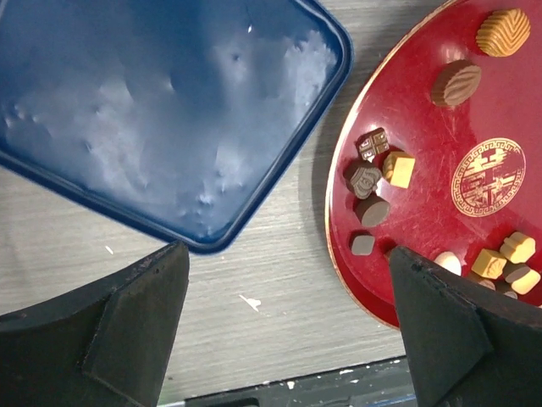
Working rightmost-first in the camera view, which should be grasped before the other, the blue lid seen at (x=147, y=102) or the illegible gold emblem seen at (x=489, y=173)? the illegible gold emblem
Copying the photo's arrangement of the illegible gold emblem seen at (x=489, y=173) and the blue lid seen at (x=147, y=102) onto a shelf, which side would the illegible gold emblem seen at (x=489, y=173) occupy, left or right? right
